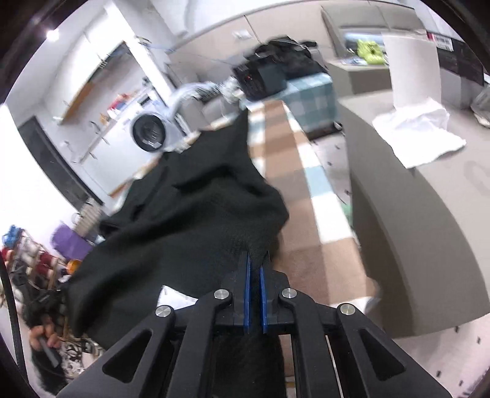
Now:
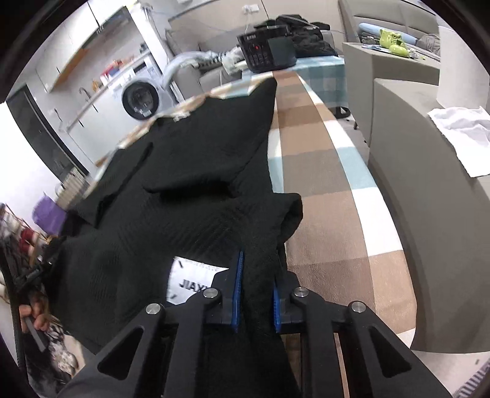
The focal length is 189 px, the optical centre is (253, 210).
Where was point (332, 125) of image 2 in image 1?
[304, 148]
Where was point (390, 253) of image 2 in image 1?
[341, 241]
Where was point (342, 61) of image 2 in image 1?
[329, 79]
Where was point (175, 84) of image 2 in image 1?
[180, 115]
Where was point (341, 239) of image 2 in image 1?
[301, 233]
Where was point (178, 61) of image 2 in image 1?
[180, 93]
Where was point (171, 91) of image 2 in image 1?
[176, 123]
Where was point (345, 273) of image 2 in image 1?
[304, 255]
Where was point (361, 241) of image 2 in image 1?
[317, 233]
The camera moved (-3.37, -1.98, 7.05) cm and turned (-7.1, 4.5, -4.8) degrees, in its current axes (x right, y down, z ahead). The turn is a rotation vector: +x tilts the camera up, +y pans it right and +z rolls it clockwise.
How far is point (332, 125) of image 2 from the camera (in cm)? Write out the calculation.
Same point in image 1: (304, 148)
Lens distortion: too large to triangulate
Depth by eye ≈ 22.5 cm
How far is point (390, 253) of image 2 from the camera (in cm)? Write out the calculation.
Same point in image 1: (341, 241)
Lens distortion: too large to triangulate
Depth by eye ≈ 11.6 cm
